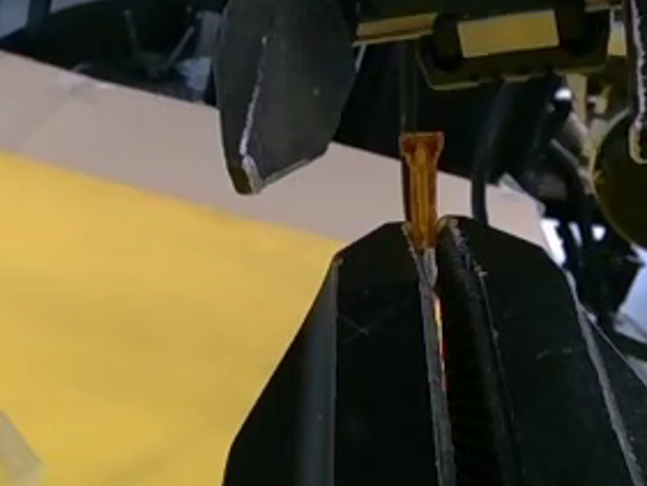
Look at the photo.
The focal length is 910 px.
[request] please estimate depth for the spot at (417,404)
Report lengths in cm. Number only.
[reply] 6.7
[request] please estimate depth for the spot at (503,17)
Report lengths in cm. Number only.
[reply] 16.8
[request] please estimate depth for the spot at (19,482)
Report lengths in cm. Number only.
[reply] 32.0
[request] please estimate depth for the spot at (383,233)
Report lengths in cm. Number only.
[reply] 9.1
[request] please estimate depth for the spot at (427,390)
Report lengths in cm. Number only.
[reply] 6.8
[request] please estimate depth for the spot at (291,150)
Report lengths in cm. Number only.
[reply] 15.1
